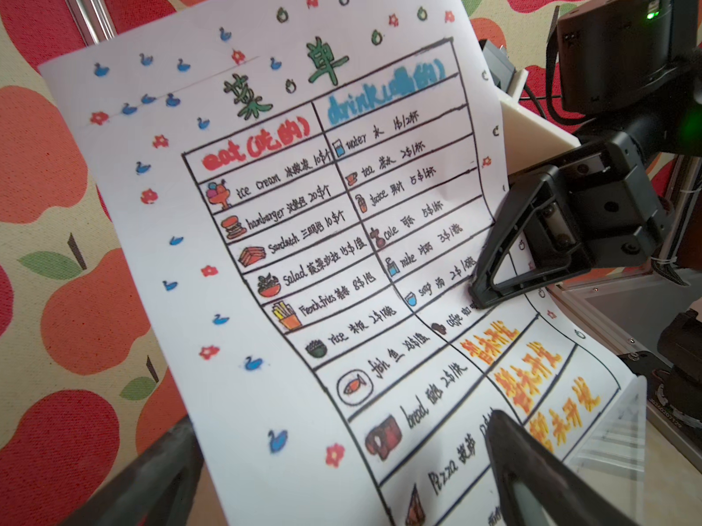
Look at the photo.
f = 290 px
At what distance from the camera does the surface at [661, 340] appear in cm? Leave out the unit.
=> 42.4
Straight-line distance, the surface at [389, 78] to the surface at [449, 236] in cm? Leave out the unit.
=> 7.9
If I'm looking through this camera, how far away is the surface at [320, 236] in cm? Leave out the unit.
=> 13.6
Which is at a greater distance from the camera, the surface at [389, 78] or the surface at [342, 442]?
=> surface at [389, 78]
Measure the straight-line distance from the surface at [320, 236] to the surface at [661, 340]. I need it in cm. Leave out the unit.
=> 54.9
Could you estimate how far the surface at [666, 442] is from the camera in cm? Leave out the unit.
=> 41.8
